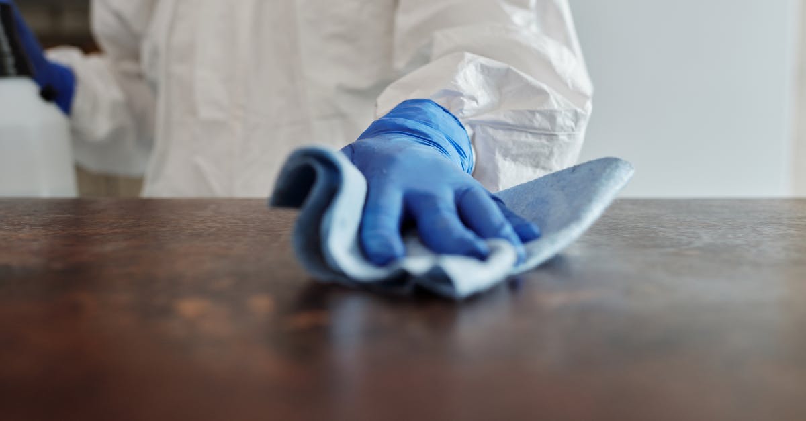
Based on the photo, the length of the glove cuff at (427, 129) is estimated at 9.0 cm.
